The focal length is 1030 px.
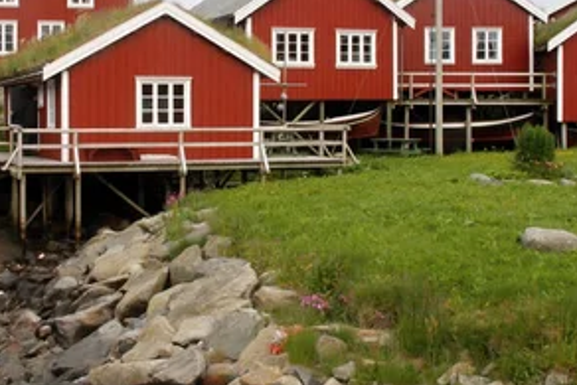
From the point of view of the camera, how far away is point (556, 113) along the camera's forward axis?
32.6 metres

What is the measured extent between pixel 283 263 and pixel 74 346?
9.67ft

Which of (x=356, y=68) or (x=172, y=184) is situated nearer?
(x=172, y=184)

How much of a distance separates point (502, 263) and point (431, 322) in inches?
78.0

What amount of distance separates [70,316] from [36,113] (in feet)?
46.9

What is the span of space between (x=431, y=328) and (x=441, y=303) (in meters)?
0.54

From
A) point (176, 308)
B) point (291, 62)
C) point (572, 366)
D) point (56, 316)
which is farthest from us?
point (291, 62)

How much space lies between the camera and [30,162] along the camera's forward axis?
873 inches

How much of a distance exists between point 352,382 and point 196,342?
2498 millimetres

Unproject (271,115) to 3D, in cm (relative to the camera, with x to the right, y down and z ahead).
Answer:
(-49, -225, 3015)

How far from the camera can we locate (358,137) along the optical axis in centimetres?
3178

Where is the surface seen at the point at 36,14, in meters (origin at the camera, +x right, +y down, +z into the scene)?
(-9.33, -6.59, 37.41)

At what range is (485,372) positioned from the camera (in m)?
9.67

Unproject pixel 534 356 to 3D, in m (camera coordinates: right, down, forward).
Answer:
(2.20, 1.47, 9.61)

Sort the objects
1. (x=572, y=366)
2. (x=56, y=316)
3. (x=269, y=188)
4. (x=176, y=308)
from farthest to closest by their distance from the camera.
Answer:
(x=269, y=188) → (x=56, y=316) → (x=176, y=308) → (x=572, y=366)

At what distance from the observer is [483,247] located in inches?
506

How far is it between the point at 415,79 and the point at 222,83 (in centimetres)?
971

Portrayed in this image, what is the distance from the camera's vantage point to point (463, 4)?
108 feet

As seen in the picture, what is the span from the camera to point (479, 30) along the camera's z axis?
33.2m

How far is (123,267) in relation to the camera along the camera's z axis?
17.0 meters

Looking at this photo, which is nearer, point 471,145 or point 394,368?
point 394,368

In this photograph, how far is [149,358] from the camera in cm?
1161
